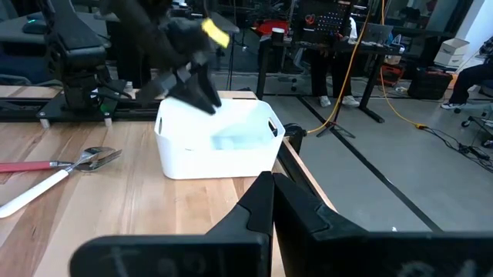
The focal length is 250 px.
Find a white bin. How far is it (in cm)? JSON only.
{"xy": [242, 139], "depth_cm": 49.8}
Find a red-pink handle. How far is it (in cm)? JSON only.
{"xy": [28, 165], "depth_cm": 36.2}
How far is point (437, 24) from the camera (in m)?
4.191
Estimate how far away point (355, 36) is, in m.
2.262
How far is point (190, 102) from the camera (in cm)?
38.7
